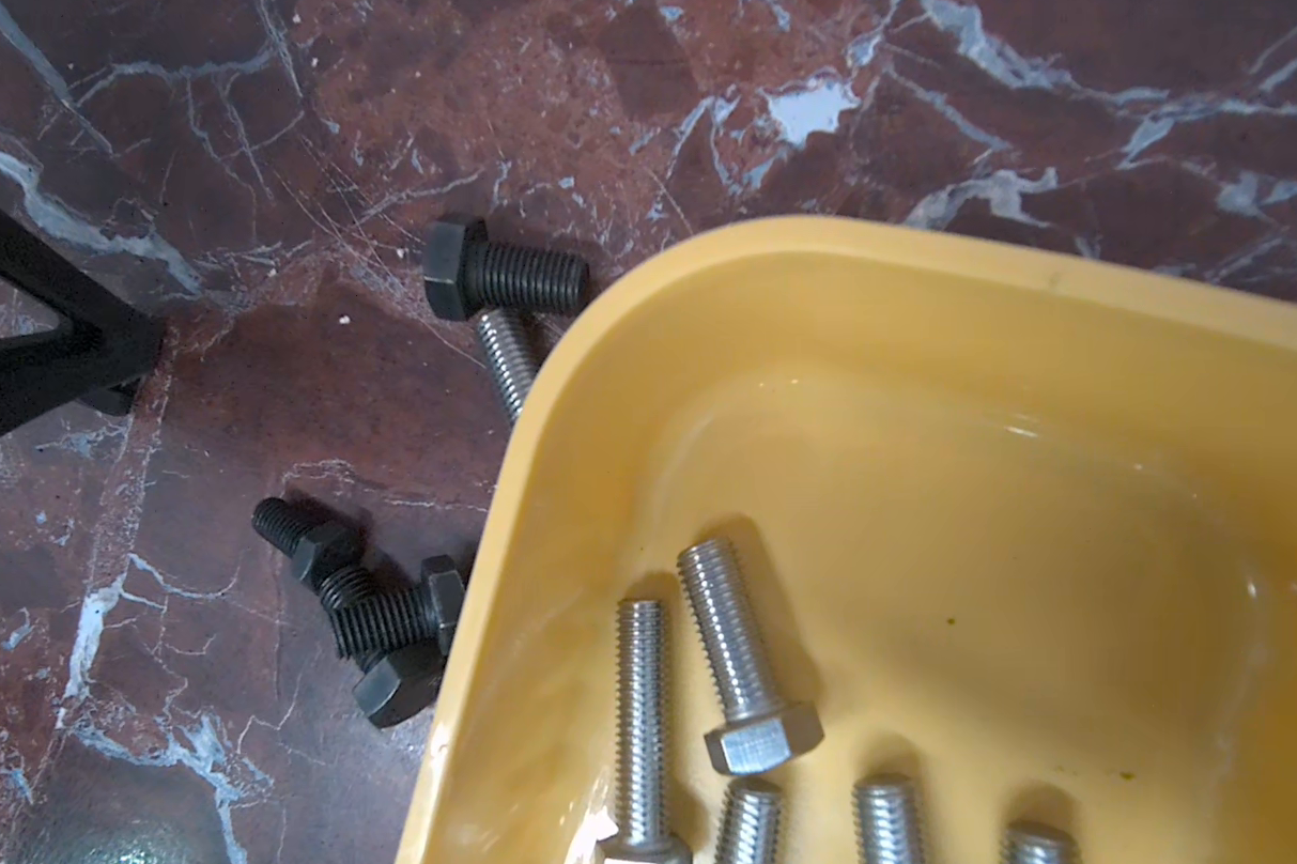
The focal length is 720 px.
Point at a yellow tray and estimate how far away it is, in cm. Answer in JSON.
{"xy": [1187, 570], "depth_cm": 15.6}
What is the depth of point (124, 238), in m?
0.242
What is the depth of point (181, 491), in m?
0.233
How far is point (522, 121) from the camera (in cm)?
20.5
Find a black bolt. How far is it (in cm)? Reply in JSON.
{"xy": [474, 272], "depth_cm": 18.7}
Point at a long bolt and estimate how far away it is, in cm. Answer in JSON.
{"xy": [503, 334], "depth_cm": 19.2}
